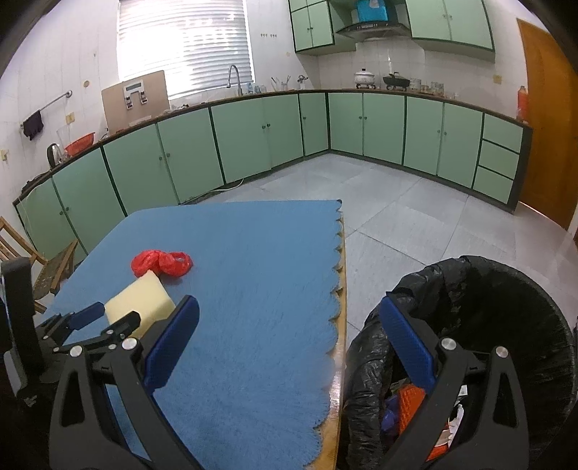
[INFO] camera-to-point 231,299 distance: 25.1 cm
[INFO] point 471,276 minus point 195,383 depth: 4.7 cm
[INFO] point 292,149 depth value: 209.3 cm
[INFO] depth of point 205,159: 156.7 cm
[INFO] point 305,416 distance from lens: 13.7 cm
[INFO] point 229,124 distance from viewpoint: 156.3 cm
